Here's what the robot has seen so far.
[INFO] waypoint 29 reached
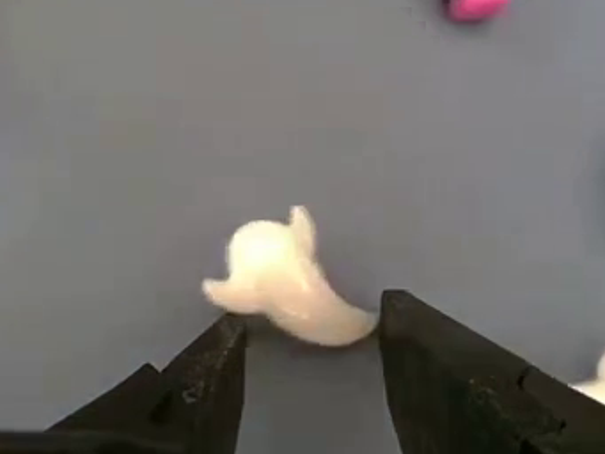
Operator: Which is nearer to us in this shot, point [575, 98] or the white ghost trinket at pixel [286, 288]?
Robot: white ghost trinket at pixel [286, 288]
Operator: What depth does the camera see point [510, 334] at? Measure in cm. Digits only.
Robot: 12.3
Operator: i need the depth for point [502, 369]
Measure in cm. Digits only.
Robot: 7.5
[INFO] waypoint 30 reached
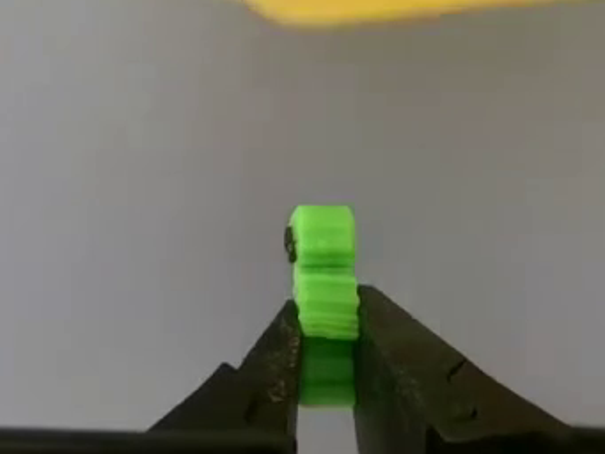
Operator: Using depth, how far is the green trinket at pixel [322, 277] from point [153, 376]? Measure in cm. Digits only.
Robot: 5.6
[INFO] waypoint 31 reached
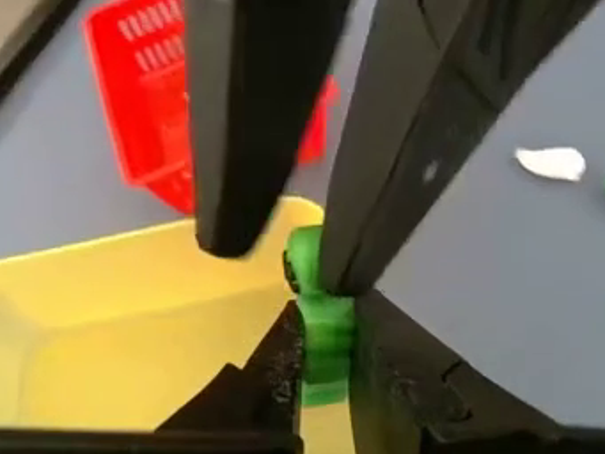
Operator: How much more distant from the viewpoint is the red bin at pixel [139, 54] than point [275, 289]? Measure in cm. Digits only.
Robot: 8.2
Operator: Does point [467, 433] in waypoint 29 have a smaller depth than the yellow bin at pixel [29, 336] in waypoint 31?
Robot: yes
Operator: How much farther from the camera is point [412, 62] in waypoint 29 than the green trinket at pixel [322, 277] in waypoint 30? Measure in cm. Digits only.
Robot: 3.2
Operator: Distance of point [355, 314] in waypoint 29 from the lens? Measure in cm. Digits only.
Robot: 11.4
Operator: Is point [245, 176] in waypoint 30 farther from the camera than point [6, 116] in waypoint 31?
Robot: no
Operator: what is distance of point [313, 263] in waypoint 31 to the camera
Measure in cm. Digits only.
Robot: 9.8
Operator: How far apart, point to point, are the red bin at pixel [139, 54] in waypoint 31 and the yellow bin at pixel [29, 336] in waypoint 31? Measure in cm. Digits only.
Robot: 19.6
